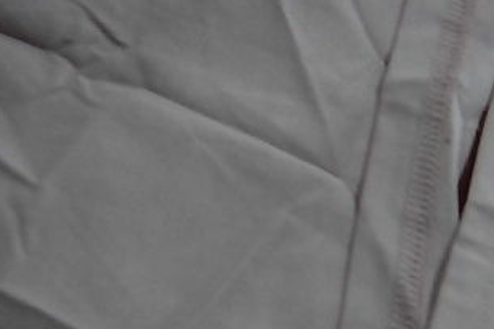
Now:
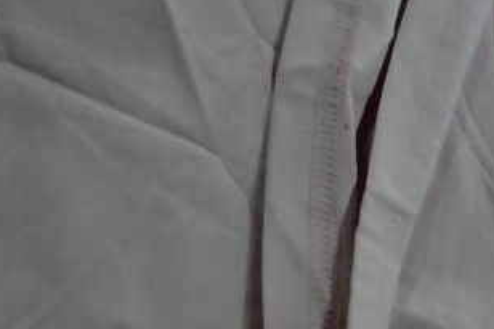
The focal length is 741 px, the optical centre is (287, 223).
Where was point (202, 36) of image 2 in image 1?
[327, 59]
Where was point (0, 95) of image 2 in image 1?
[140, 121]
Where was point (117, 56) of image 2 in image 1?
[248, 81]
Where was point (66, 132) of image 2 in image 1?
[202, 156]
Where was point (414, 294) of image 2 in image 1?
out of view
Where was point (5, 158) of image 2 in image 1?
[147, 181]
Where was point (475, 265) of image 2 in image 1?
out of view
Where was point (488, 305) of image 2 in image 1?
out of view
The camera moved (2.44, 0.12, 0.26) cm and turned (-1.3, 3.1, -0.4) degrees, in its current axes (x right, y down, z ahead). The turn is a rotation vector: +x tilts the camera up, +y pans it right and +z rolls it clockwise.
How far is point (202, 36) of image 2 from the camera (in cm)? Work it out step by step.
In image 1: (327, 59)
Lens distortion: small
With the camera's turn undone = (327, 59) rotated by (1.3, -3.1, 0.4) degrees = (288, 42)
Shift in x = 288 - 202 = 86 px
Pixels from centre = 288 - 287 = 1 px
Depth = (focal length · move right - pixels from centre · move ahead) / shift = (741 · 2.44 - 1 · 0.26) / 86 = (1808.04 - 0.26) / 86 = 1807.78 / 86 = 21.0 cm
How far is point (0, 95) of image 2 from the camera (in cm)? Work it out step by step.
In image 1: (140, 121)
Lens distortion: small
With the camera's turn undone = (140, 121) rotated by (1.3, -3.1, 0.4) degrees = (98, 101)
Shift in x = 98 - 0 = 98 px
Pixels from centre = 98 - 287 = -189 px
Depth = (focal length · move right - pixels from centre · move ahead) / shift = (741 · 2.44 - (-189) · 0.26) / 98 = (1808.04 - (-49.14)) / 98 = 1857.18 / 98 = 19.0 cm
